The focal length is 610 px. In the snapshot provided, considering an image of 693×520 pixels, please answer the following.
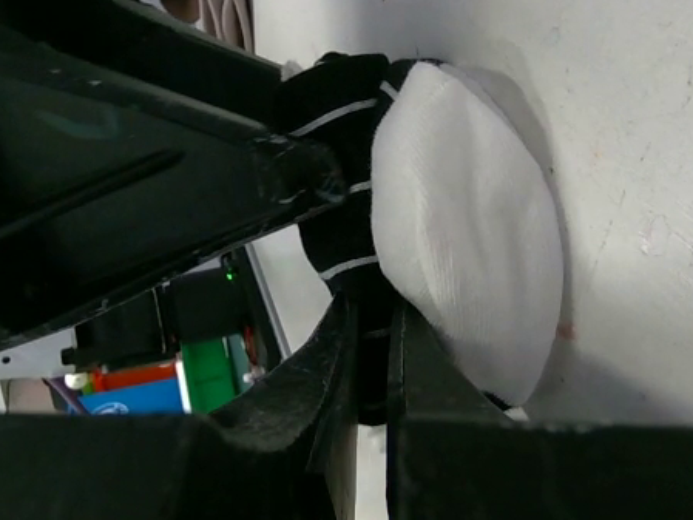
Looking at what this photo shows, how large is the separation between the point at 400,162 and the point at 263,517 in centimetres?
8.0

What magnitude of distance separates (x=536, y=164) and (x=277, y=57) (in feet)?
0.721

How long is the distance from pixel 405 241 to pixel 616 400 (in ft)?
0.154

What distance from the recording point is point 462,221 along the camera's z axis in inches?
4.33

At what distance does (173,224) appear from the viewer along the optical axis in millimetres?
136

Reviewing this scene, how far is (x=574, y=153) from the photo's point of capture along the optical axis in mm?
99

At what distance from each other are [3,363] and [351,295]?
41.4cm

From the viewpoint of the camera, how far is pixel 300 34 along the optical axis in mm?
252

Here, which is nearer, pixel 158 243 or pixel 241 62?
pixel 158 243

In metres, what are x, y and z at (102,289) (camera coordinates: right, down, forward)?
(-0.054, 0.006, 0.141)

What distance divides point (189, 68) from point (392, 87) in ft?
0.231

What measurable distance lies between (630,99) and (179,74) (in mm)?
126

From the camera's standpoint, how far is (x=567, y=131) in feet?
0.327

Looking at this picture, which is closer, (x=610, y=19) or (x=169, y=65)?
(x=610, y=19)

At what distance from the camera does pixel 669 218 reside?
3.22 inches

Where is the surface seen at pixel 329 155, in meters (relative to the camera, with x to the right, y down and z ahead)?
(-0.004, -0.023, 0.133)

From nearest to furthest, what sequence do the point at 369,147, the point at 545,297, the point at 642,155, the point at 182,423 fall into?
1. the point at 182,423
2. the point at 642,155
3. the point at 545,297
4. the point at 369,147

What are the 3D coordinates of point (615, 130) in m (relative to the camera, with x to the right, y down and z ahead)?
(0.041, -0.020, 0.088)

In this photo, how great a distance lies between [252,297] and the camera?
20.29 inches

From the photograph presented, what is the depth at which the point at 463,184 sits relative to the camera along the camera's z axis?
110 mm

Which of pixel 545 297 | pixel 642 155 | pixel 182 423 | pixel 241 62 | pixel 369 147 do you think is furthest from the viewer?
pixel 241 62

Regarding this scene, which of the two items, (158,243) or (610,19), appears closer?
(610,19)

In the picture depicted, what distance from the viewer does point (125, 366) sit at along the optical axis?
491 millimetres
